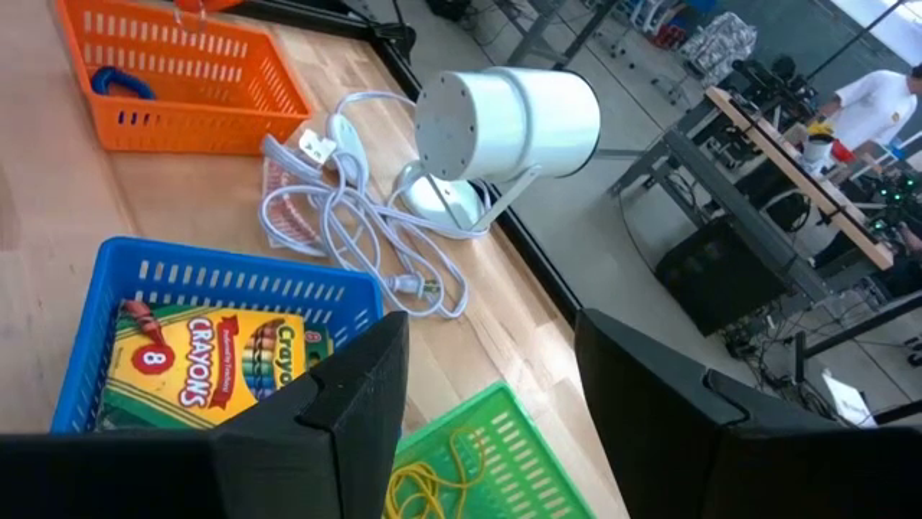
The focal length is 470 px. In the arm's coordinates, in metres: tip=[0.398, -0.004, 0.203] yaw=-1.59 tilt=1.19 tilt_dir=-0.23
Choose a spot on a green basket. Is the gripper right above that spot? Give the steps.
Green basket: at (526, 489)
Spot straight below the gripper: below the picture
Error right in the picture ≈ 0.148 m
Error up in the picture ≈ 0.050 m
Picture right, in the arm's axes = (cos(yaw), sin(yaw)) = (cos(-1.59), sin(-1.59)) = (-0.019, -1.000)
Picture up, in the arm's axes = (-sin(yaw), cos(yaw)) = (1.000, -0.019)
Move = error right × picture right + error up × picture up = 0.148 × (-0.019, -1.000) + 0.050 × (1.000, -0.019) = (0.047, -0.149) m
Goal = tip + move = (0.398, -0.004) + (0.047, -0.149) = (0.445, -0.153) m
Distance to move = √(0.047² + (-0.149)²) = 0.156 m
Lined up (within 0.02 m)? 0.156 ≥ 0.02, so no
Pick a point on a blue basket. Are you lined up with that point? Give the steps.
Blue basket: at (149, 271)
Spot straight below the gripper: below the picture
Error right in the picture ≈ -0.113 m
Error up in the picture ≈ 0.108 m
Picture right, in the arm's axes = (cos(yaw), sin(yaw)) = (cos(-1.59), sin(-1.59)) = (-0.019, -1.000)
Picture up, in the arm's axes = (-sin(yaw), cos(yaw)) = (1.000, -0.019)
Move = error right × picture right + error up × picture up = -0.113 × (-0.019, -1.000) + 0.108 × (1.000, -0.019) = (0.110, 0.111) m
Goal = tip + move = (0.398, -0.004) + (0.110, 0.111) = (0.508, 0.107) m
Distance to move = √(0.110² + 0.111²) = 0.156 m
Lined up (within 0.02 m)? 0.156 ≥ 0.02, so no
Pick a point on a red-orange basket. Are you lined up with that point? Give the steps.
Red-orange basket: at (209, 65)
Spot straight below the gripper: below the picture
Error right in the picture ≈ -0.165 m
Error up in the picture ≈ 0.342 m
Picture right, in the arm's axes = (cos(yaw), sin(yaw)) = (cos(-1.59), sin(-1.59)) = (-0.019, -1.000)
Picture up, in the arm's axes = (-sin(yaw), cos(yaw)) = (1.000, -0.019)
Move = error right × picture right + error up × picture up = -0.165 × (-0.019, -1.000) + 0.342 × (1.000, -0.019) = (0.345, 0.159) m
Goal = tip + move = (0.398, -0.004) + (0.345, 0.159) = (0.743, 0.155) m
Distance to move = √(0.345² + 0.159²) = 0.380 m
Lined up (within 0.02 m)? 0.380 ≥ 0.02, so no
